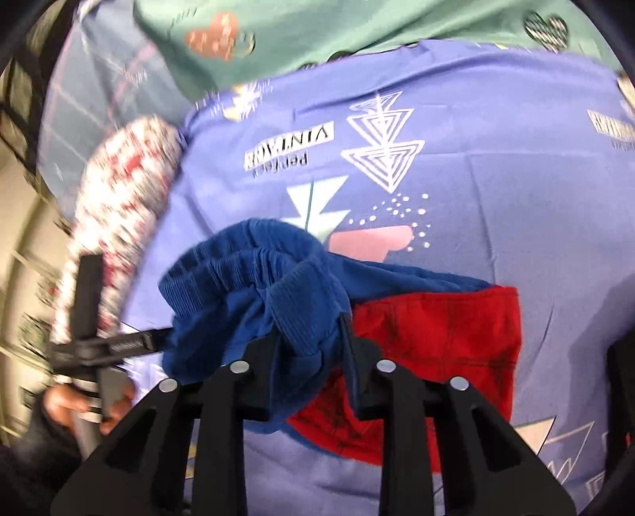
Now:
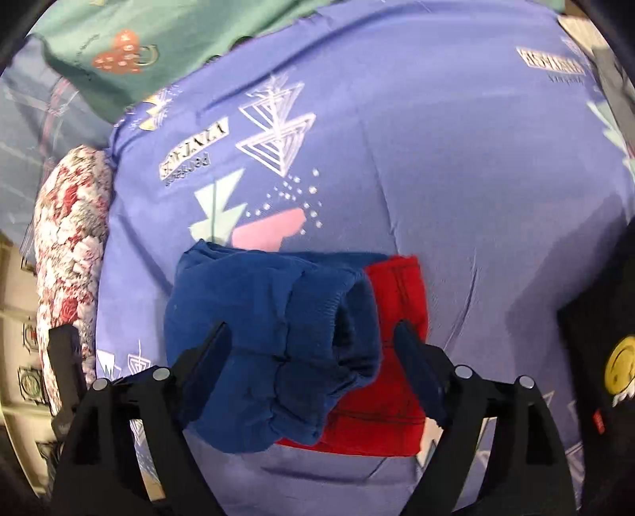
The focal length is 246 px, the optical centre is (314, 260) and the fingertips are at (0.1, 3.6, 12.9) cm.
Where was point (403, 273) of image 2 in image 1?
[507, 300]
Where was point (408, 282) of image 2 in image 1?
[511, 308]
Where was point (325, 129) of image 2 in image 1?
[433, 156]
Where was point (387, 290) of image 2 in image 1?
[494, 314]
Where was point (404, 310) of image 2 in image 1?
[506, 334]
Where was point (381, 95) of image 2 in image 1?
[486, 137]
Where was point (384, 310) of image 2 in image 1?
[489, 332]
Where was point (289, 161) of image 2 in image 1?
[397, 179]
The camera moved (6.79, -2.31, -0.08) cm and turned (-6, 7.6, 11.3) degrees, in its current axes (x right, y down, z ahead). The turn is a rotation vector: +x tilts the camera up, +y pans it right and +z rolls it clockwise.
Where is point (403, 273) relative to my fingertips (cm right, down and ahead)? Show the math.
Match in image 1: (507, 300)
Lens distortion: too large to triangulate
Depth ≈ 16.4 cm
Right of the camera ≈ 6.3 cm
Down from the camera ≈ 0.9 cm
From the fingertips = (right, down, depth) − fingertips = (6.3, 0.9, 16.4) − (0.1, 3.6, 12.9) = (6.2, -2.7, 3.5) cm
Between the fingers? no
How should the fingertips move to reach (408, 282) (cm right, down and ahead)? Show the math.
Match in image 1: (511, 308)
Lens distortion: too large to triangulate
Depth ≈ 16.2 cm
Right of the camera ≈ 6.6 cm
Down from the camera ≈ 1.5 cm
From the fingertips = (right, down, depth) − fingertips = (6.6, 1.5, 16.2) − (0.1, 3.6, 12.9) = (6.5, -2.1, 3.3) cm
Between the fingers? no
